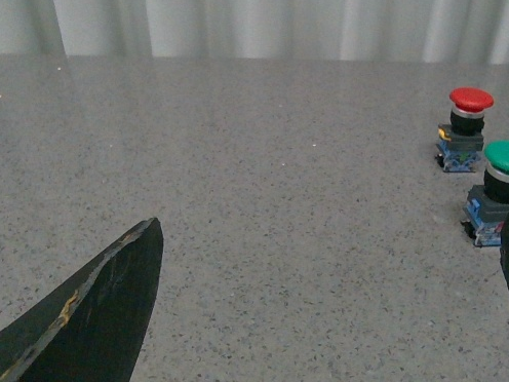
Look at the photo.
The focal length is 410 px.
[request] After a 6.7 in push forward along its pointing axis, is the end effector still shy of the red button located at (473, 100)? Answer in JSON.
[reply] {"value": true}
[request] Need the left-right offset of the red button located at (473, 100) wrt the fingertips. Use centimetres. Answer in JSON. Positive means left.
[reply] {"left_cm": -15.8}
